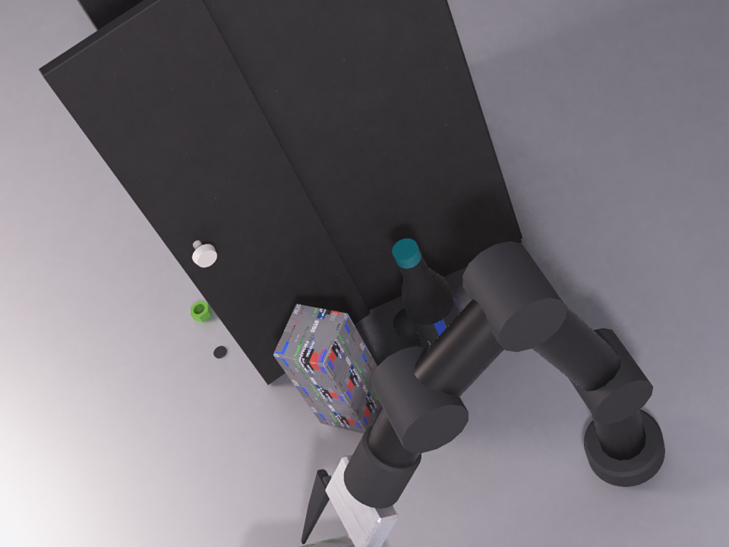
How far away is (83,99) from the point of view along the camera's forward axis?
3.813 feet

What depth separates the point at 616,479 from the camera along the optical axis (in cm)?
136.1

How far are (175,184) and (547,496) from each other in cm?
55.7

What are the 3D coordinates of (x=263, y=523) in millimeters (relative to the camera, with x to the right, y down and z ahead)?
(-125, 308, 1488)

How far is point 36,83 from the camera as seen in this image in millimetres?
2098

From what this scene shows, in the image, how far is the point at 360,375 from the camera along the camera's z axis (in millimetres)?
1463

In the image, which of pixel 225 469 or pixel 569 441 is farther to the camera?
pixel 225 469

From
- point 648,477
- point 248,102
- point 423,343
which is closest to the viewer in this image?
point 248,102

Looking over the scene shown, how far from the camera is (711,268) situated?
1.505 meters

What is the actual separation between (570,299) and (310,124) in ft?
1.410

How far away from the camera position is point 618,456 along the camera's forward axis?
1352 millimetres

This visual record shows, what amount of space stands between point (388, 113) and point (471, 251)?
300 mm

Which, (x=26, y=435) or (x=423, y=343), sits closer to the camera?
(x=423, y=343)

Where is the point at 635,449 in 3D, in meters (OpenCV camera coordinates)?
(0.303, 0.197, 1.345)

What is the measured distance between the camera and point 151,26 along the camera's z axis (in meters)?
1.151

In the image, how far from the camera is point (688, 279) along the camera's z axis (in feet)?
4.939

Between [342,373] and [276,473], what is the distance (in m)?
0.191
